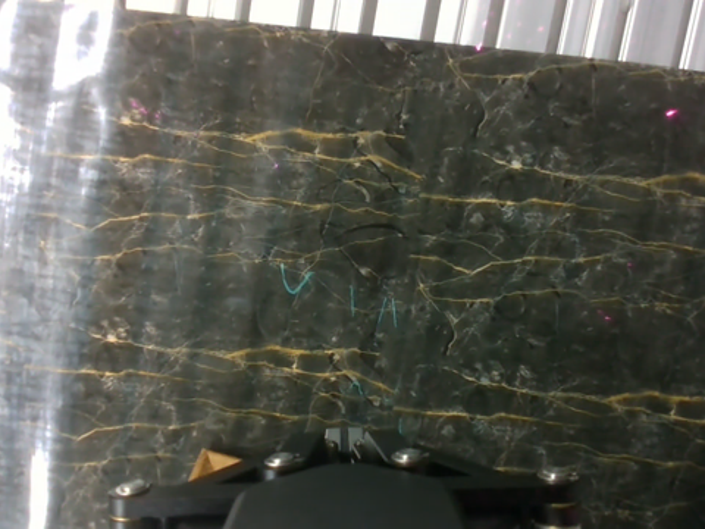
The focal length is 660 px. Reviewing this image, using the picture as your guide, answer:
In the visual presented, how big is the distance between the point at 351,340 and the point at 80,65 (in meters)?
0.253

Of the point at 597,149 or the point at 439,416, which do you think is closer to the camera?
the point at 597,149

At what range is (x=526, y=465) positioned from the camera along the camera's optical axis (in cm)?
45.9

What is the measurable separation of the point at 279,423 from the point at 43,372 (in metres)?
0.167

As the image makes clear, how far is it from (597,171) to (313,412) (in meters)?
0.249

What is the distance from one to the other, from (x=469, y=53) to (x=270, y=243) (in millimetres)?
178

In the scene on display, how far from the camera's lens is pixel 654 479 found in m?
0.458

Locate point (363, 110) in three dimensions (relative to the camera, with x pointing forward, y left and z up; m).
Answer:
(0.431, -0.007, 0.100)

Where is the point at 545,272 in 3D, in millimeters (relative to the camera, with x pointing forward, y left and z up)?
(441, -129, -5)

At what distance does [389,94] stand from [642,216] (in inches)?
7.21

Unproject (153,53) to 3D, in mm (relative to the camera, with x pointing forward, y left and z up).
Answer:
(431, 129, 136)

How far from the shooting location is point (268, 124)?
1.424ft

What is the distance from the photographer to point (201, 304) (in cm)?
45.2

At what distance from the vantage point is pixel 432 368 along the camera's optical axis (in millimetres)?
453

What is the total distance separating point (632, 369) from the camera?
0.448 meters

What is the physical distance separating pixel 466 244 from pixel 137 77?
9.52 inches

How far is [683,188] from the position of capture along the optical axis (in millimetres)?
430

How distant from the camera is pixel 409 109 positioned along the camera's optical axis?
43.1 centimetres

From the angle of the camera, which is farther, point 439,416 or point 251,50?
point 439,416

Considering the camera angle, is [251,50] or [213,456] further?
[213,456]

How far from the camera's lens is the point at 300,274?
0.447 metres
